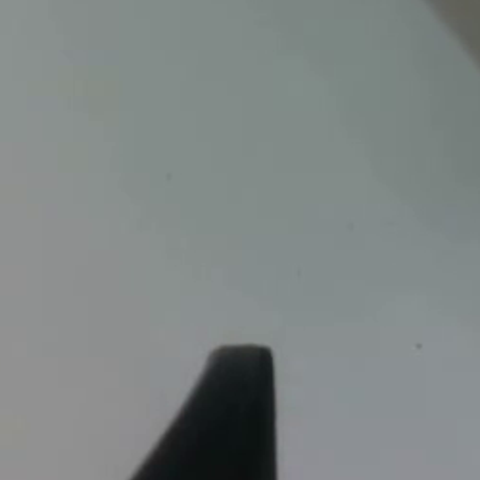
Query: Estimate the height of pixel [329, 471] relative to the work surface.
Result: 0.0 inches
